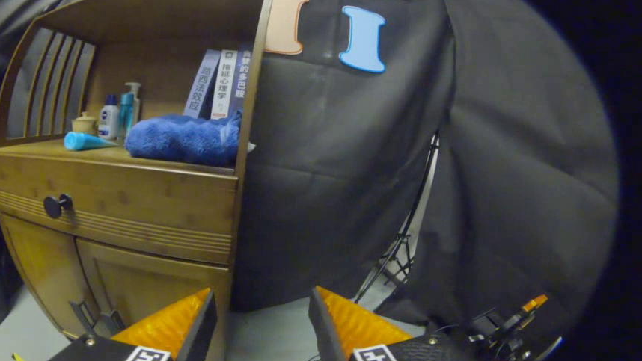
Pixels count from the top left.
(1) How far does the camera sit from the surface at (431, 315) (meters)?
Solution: 0.866 m
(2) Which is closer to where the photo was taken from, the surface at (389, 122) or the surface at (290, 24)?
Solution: the surface at (290, 24)
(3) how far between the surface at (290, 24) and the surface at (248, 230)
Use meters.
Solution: 0.780 m
